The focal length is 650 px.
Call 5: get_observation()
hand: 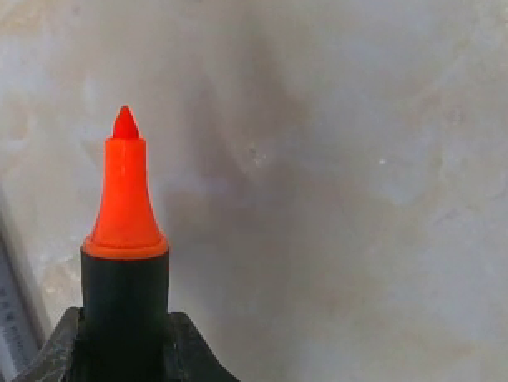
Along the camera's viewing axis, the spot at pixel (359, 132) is 149 millimeters out.
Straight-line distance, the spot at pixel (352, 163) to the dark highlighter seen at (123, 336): 66 millimeters.
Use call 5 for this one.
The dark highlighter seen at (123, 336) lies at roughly 113 millimeters from the camera.
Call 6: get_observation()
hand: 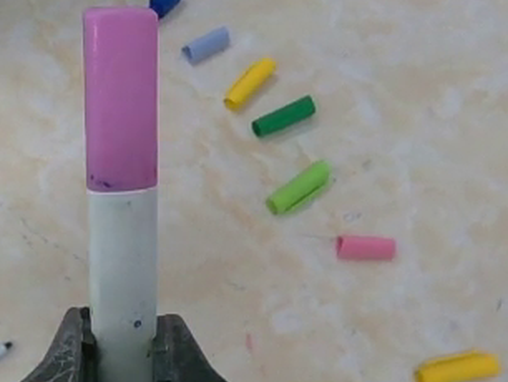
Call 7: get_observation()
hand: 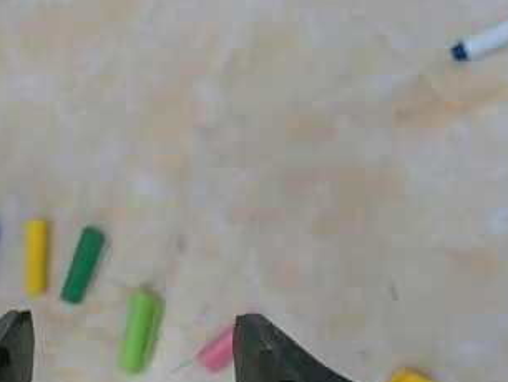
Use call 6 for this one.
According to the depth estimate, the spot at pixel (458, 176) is 412 millimeters from the camera.
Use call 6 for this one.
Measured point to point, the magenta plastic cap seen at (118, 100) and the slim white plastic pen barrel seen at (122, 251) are 27 millimeters apart.
